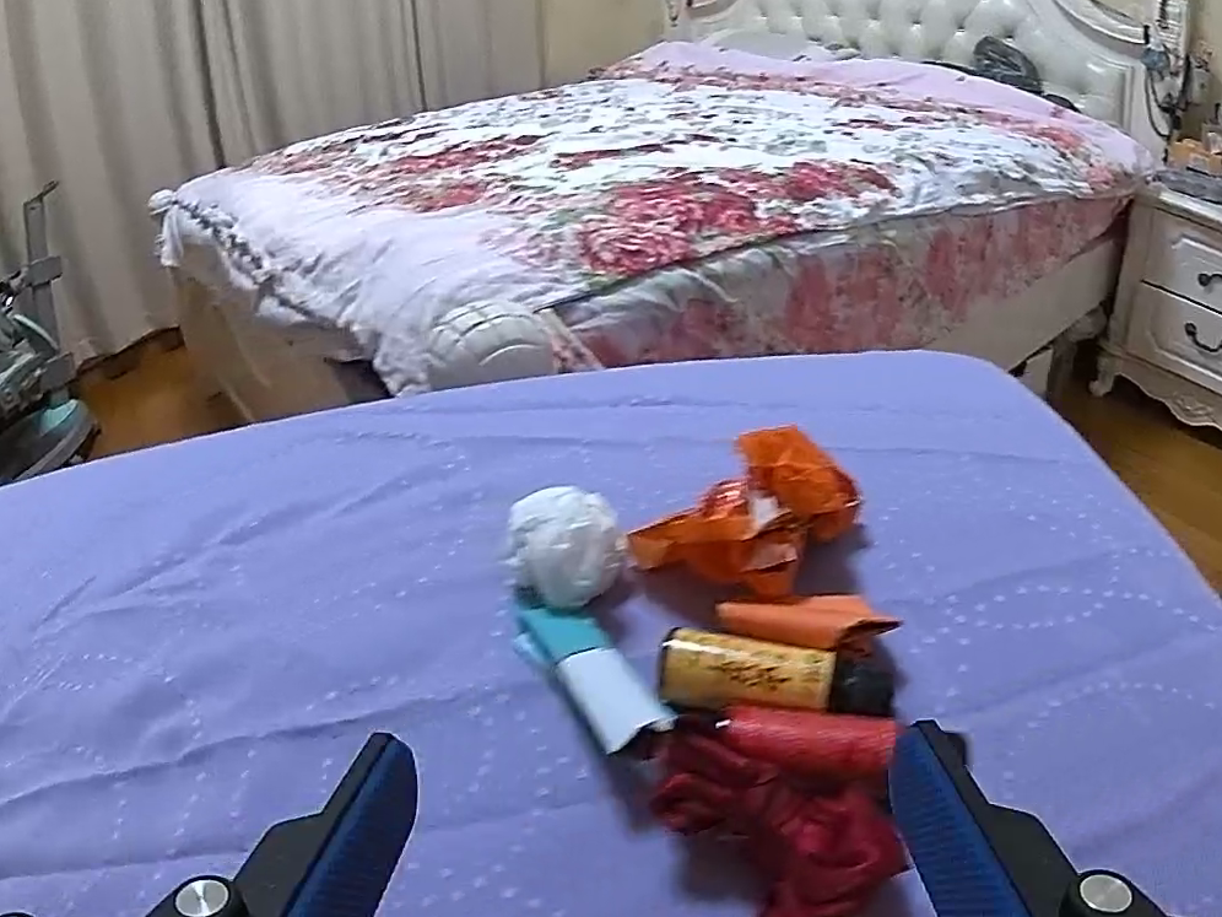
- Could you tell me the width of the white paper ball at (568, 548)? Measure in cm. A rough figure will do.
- 4 cm or so.
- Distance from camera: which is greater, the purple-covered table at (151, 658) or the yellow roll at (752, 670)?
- Probably the purple-covered table.
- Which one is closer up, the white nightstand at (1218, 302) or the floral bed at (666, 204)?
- The floral bed, it seems.
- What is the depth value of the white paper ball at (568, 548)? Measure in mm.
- It's roughly 248 mm from the lens.
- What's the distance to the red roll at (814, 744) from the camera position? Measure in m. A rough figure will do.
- That's 0.19 m.
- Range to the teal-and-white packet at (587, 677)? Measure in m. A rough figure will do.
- 0.22 m or so.
